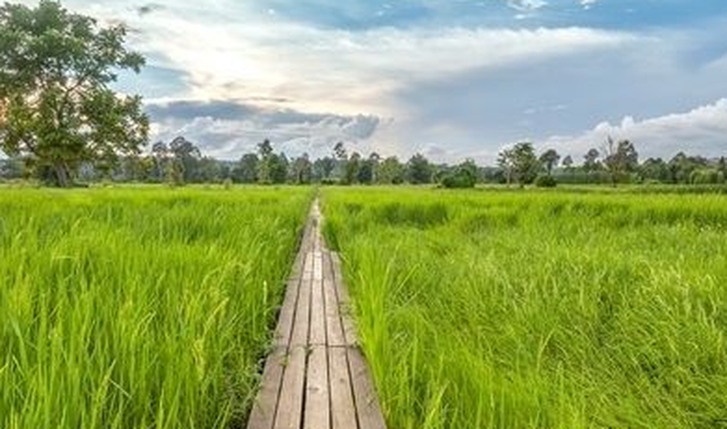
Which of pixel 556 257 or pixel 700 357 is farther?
pixel 556 257

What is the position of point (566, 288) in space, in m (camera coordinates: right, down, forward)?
(1.80, 0.67, 4.89)

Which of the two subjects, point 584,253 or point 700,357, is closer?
point 700,357

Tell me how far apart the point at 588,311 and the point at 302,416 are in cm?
267

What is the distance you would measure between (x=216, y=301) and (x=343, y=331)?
139cm

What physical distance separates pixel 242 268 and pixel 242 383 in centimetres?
136

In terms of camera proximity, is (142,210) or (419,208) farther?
(419,208)

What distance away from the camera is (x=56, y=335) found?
1.91m

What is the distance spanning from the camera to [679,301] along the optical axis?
435 cm

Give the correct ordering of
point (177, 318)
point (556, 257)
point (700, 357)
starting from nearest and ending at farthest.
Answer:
point (177, 318) < point (700, 357) < point (556, 257)

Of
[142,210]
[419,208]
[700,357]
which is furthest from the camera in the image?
[419,208]

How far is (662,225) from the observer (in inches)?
452

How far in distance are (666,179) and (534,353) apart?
91.9 m

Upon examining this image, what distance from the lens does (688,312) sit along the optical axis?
12.9 feet

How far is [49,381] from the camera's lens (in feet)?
5.56

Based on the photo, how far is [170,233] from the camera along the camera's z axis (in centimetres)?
614

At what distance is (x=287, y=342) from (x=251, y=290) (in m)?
0.52

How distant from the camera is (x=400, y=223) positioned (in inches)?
553

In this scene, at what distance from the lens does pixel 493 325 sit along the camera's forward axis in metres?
4.25

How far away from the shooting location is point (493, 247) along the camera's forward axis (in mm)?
7985

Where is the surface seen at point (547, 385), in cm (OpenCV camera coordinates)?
(96, 91, 287)

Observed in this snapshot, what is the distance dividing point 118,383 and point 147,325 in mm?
422

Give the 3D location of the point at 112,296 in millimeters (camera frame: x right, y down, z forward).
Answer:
(-1383, 452, 2740)
